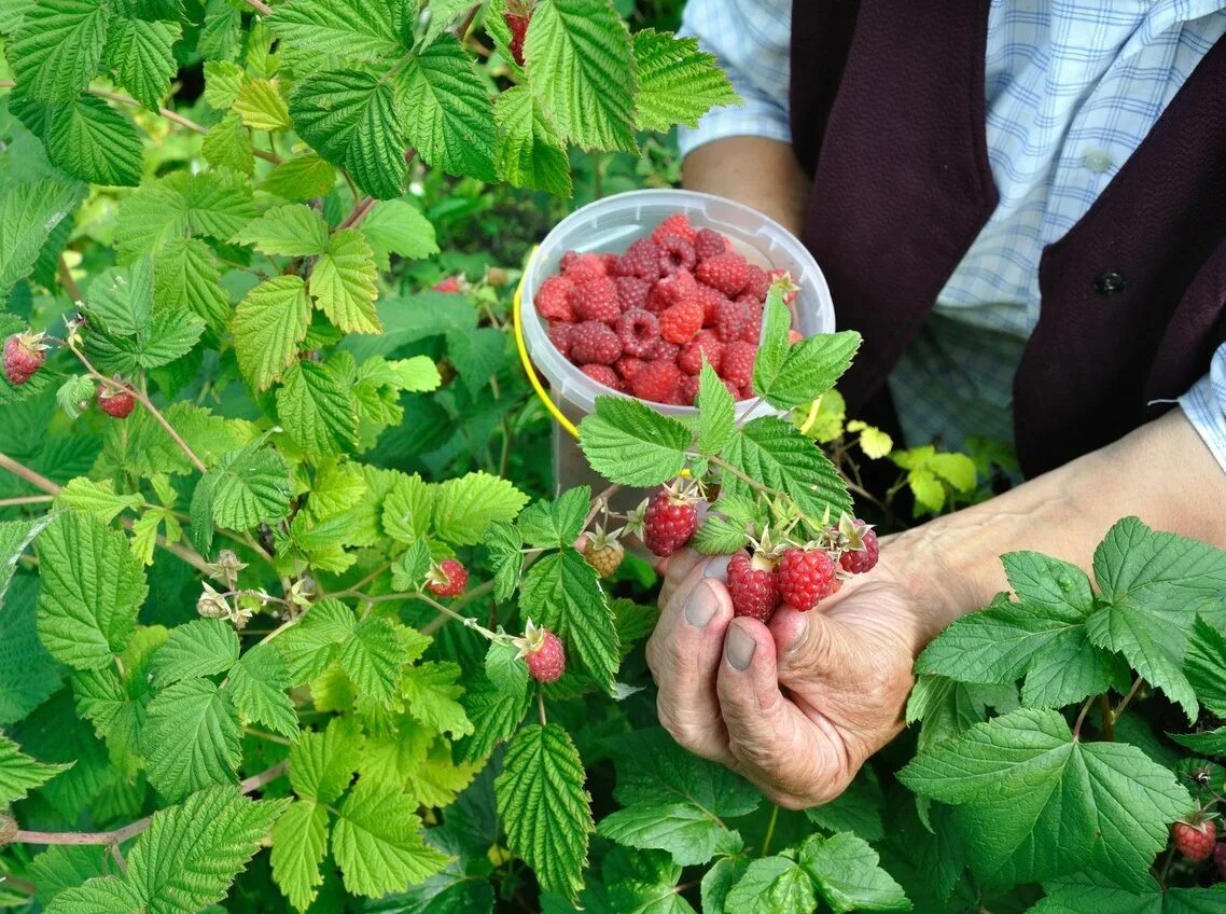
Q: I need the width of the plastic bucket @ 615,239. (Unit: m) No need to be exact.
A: 0.13 meters.
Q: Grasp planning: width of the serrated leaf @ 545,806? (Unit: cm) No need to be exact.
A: 3 centimeters.
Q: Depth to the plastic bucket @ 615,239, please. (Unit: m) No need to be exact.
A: 0.76 meters.
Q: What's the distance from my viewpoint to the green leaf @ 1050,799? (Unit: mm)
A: 531 millimeters.
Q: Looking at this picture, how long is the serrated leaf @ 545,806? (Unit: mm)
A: 61 millimeters.
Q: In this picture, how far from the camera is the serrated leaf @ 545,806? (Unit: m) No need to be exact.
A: 0.56 meters.
